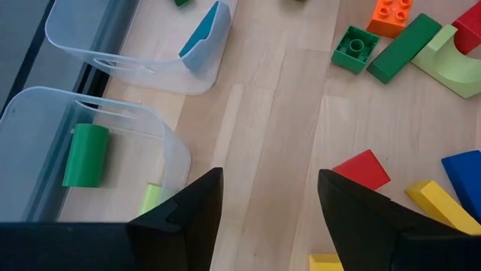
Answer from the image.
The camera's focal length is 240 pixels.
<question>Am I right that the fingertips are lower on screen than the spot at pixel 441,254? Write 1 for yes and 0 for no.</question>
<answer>0.</answer>
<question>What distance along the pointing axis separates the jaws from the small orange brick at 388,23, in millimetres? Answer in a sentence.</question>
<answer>To be level with the small orange brick at 388,23, the gripper must still advance 163 millimetres.</answer>
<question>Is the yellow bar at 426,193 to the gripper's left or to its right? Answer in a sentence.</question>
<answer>With the gripper as reference, the yellow bar at 426,193 sits to the right.</answer>
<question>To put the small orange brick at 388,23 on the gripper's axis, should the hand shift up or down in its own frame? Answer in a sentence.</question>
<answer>For pointing at the small orange brick at 388,23, the required vertical shift in the gripper's own frame is up.</answer>
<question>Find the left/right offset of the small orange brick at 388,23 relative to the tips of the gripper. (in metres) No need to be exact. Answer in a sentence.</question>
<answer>Measured sideways from the fingers, the position of the small orange brick at 388,23 is 0.13 metres right.</answer>
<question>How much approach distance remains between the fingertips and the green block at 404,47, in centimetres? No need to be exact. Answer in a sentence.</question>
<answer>The approach depth from the fingertips to the green block at 404,47 is about 15 centimetres.</answer>
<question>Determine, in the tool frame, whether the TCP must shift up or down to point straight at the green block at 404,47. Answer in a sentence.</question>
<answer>To aim directly at the green block at 404,47, the end effector must shift, in its own frame, up.</answer>
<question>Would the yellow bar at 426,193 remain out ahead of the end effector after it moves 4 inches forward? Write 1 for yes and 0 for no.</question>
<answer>0</answer>
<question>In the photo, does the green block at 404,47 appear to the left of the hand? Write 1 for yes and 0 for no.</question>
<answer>0</answer>
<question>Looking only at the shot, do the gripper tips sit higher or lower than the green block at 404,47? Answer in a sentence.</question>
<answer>The gripper tips are lower in the shot.</answer>
